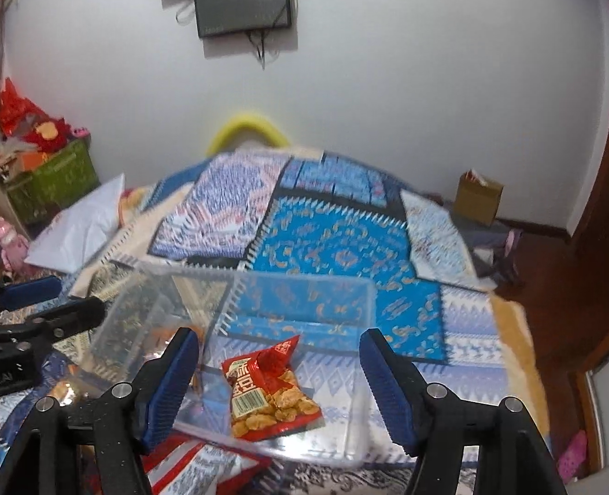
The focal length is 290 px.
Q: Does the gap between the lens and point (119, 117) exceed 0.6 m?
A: Yes
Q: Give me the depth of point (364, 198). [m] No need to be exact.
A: 0.48 m
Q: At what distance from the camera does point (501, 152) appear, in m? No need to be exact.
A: 1.16 m
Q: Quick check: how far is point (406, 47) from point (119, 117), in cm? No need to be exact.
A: 142 cm
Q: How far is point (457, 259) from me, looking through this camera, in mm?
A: 421 mm
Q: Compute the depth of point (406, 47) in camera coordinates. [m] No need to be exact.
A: 0.93 m
